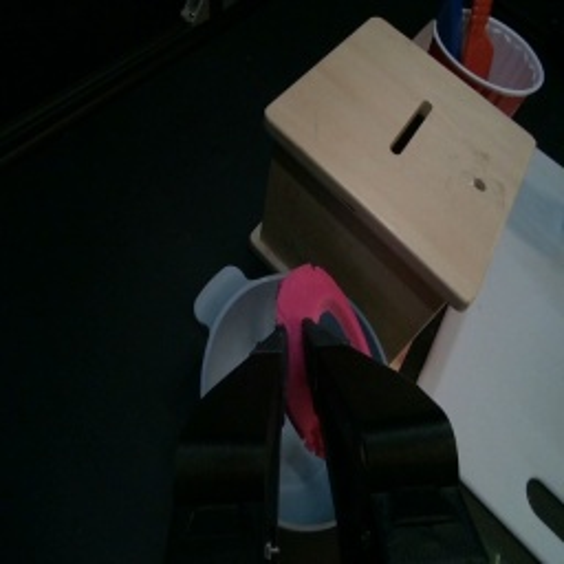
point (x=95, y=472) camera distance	23 cm
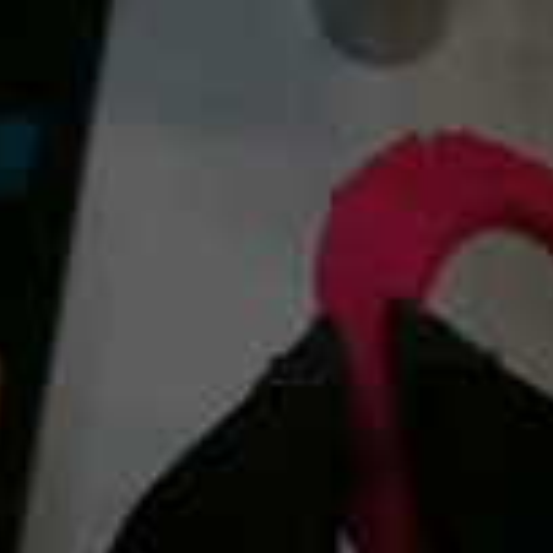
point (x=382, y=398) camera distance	13 cm
